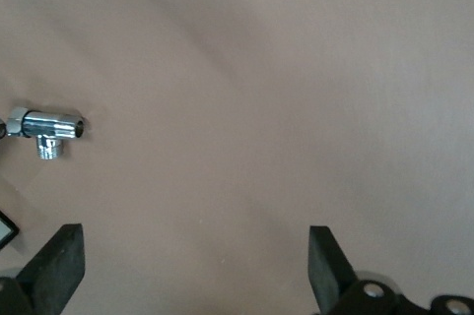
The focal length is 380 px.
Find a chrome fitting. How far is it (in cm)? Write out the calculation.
Pixel: (51, 128)
Opposite edges: (7, 129), (67, 138)
Apparent size = sqrt((67 - 7)^2 + (138 - 129)^2) = 61 px
Actual size ≈ 5.2 cm
Distance from the camera = focal length * actual size / apparent size = 380 * 5.2 / 61 = 32.4 cm
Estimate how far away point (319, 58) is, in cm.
26.9
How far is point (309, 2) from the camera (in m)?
0.260
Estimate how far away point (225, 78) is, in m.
0.286
